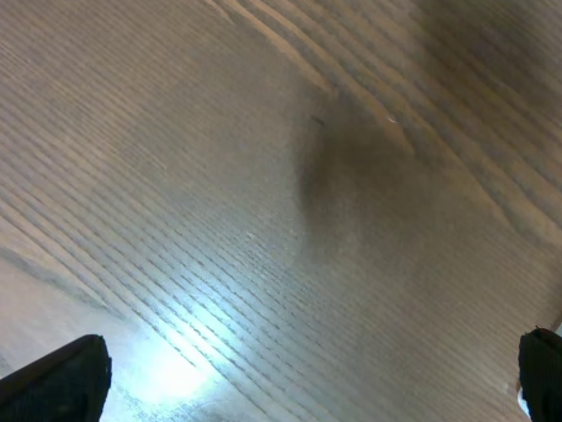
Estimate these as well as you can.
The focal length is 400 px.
Input: Depth estimate for the surface at <435, 321>, please. Answer in a sentence.
Output: I'd say 23.7 cm.
Input: How far does the surface at <43, 333> lie from the point of view of this shot? Answer in a sentence.
Output: It's 25.3 cm away.
Input: Does the surface at <138, 336> sit beyond the 60 cm mark from the camera? (yes/no)
Output: No
